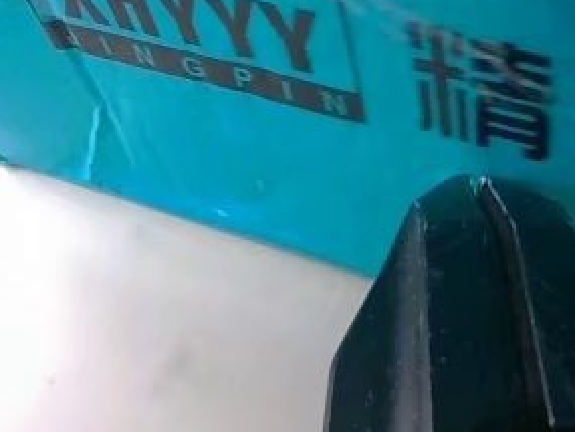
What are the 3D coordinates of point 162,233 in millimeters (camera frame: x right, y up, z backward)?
(-25, -3, -169)

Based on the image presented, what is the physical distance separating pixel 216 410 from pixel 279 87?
63 millimetres

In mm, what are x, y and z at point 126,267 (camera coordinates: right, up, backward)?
(-32, -10, -167)

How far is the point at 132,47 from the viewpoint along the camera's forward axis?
0.395 feet

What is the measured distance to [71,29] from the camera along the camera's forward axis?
12.5 cm

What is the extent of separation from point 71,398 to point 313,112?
0.251 ft

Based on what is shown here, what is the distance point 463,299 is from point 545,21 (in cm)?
2.8

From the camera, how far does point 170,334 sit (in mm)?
155

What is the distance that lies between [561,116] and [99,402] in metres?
0.102

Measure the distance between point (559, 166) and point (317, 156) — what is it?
3.9cm

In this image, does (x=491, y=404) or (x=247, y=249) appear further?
(x=247, y=249)

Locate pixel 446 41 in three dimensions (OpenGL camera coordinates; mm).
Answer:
(17, 19, -83)

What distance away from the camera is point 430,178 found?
10.6 centimetres

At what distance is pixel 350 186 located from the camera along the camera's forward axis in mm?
120

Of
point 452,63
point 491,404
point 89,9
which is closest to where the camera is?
point 491,404

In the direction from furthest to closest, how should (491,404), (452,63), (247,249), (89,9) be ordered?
(247,249) > (89,9) > (452,63) > (491,404)

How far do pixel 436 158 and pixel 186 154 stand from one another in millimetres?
51

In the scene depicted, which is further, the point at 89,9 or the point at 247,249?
the point at 247,249

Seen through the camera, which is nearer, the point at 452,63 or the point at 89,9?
the point at 452,63

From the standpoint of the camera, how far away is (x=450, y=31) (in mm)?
82

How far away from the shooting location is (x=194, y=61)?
0.115 m

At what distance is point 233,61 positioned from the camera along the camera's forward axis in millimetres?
109

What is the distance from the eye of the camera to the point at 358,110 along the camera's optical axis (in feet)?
0.338
